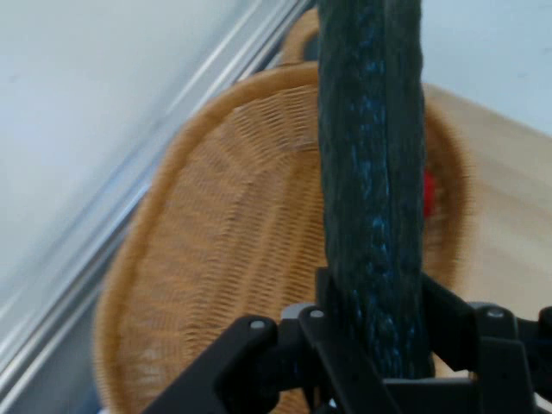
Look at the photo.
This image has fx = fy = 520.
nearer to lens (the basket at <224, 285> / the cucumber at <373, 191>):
The cucumber.
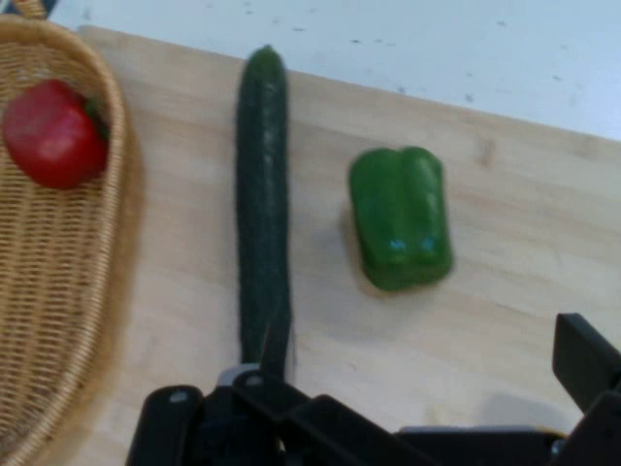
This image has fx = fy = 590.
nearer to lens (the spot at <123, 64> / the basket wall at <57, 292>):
The basket wall at <57, 292>.
